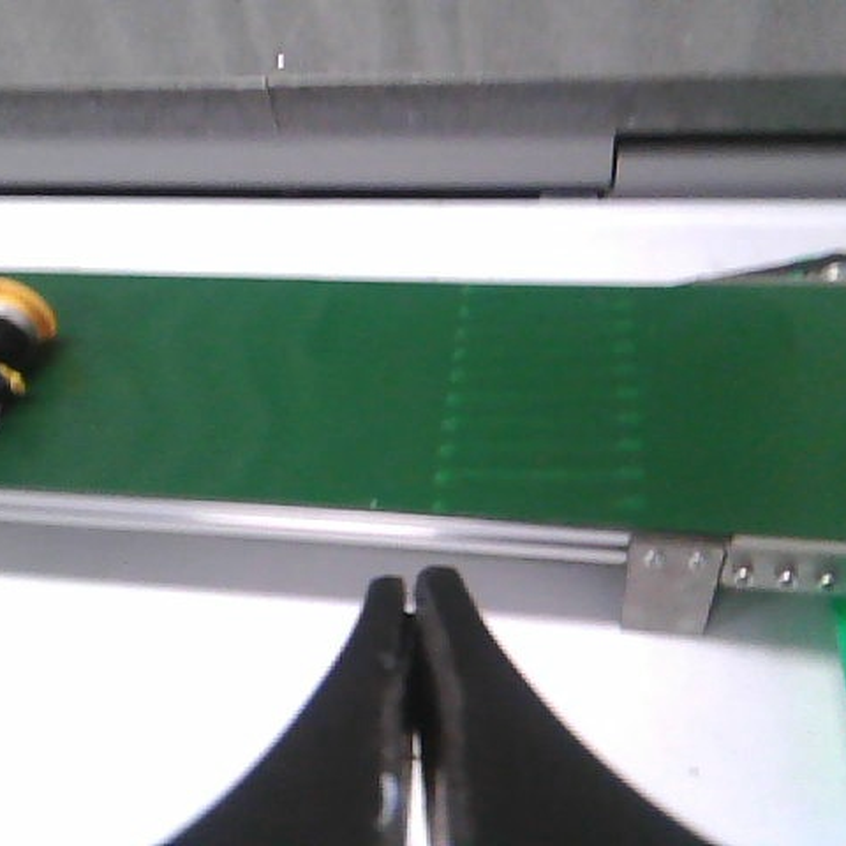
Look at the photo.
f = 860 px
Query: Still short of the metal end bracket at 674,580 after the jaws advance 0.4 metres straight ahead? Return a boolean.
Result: false
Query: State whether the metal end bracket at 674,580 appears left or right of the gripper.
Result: right
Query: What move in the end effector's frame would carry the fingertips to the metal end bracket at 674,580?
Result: 0.097 metres to the right, 0.105 metres down, 0.180 metres forward
